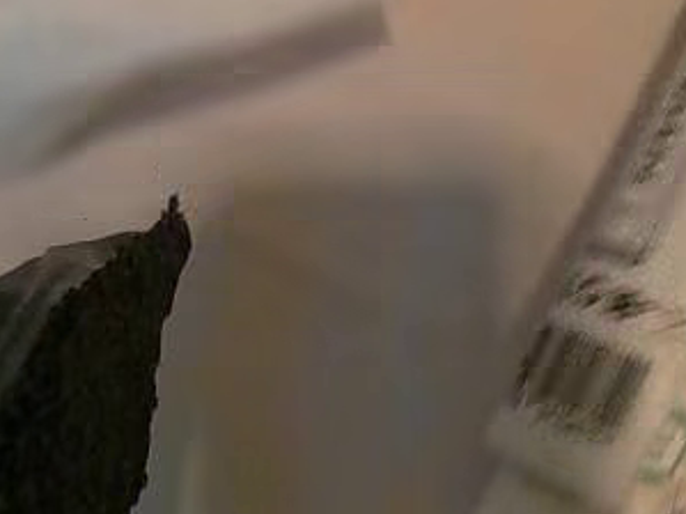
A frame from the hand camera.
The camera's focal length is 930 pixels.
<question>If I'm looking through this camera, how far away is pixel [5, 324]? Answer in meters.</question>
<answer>0.075 m</answer>
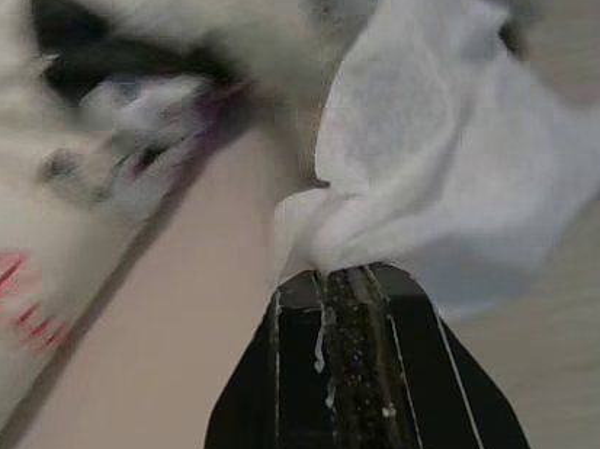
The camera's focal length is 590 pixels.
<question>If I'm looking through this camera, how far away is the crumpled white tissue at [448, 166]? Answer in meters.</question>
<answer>0.124 m</answer>
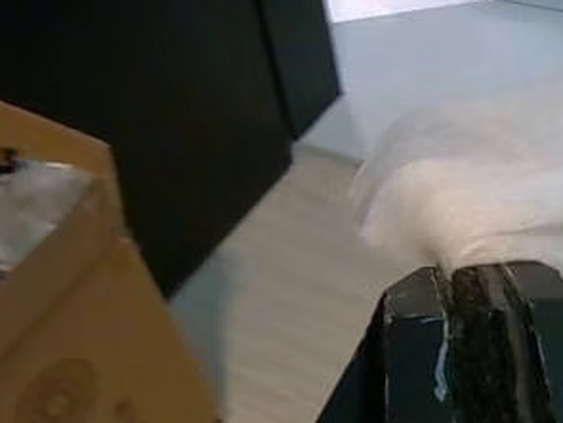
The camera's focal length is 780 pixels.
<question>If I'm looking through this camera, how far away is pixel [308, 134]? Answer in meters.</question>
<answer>1.285 m</answer>
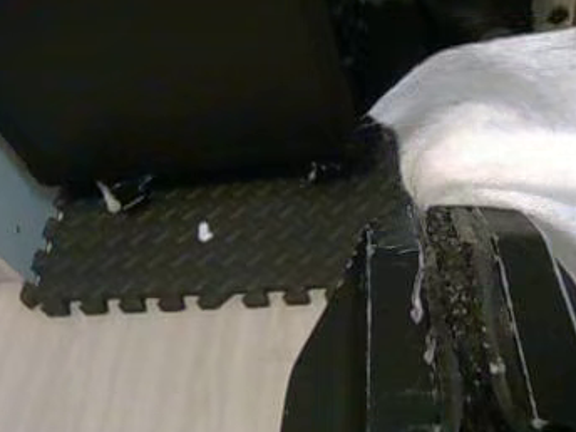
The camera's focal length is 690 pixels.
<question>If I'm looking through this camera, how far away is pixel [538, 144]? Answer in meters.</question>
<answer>0.095 m</answer>
